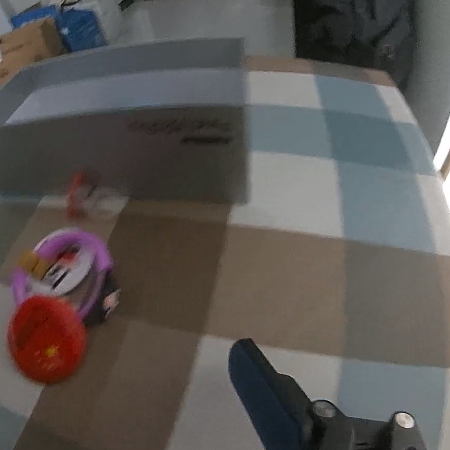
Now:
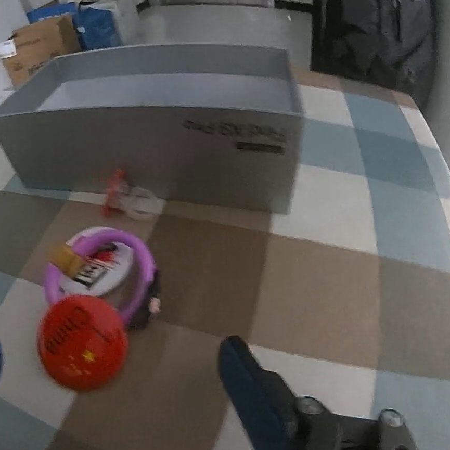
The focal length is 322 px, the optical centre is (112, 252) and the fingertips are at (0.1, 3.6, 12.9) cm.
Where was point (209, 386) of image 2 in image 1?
[167, 377]
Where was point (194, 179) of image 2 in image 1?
[152, 177]
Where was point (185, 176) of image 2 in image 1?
[142, 174]
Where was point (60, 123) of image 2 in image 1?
[25, 134]
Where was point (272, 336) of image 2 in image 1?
[229, 326]
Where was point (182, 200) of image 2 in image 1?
[143, 197]
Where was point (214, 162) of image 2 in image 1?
[165, 159]
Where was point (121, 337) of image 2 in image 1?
[80, 333]
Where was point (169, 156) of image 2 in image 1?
[123, 157]
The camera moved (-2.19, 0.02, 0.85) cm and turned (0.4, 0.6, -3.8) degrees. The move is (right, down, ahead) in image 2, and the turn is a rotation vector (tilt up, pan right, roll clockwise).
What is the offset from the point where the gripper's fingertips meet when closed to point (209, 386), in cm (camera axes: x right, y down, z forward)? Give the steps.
Same point in image 1: (167, 377)
Lens distortion: too large to triangulate
Estimated depth ≈ 11.8 cm
Right of the camera ≈ 3.9 cm
Down from the camera ≈ 5.5 cm
From the fingertips = (right, down, depth) - fingertips = (3.9, 5.5, 11.8) - (0.1, 3.6, 12.9) = (3.8, 1.9, -1.1) cm
Between the fingers? maybe
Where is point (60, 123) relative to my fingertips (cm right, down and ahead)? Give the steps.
Same point in image 1: (25, 134)
Lens distortion: too large to triangulate
Estimated depth ≈ 16.5 cm
Right of the camera ≈ -2.9 cm
Down from the camera ≈ -7.1 cm
From the fingertips = (right, down, depth) - fingertips = (-2.9, -7.1, 16.5) - (0.1, 3.6, 12.9) = (-3.0, -10.7, 3.6) cm
Between the fingers? no
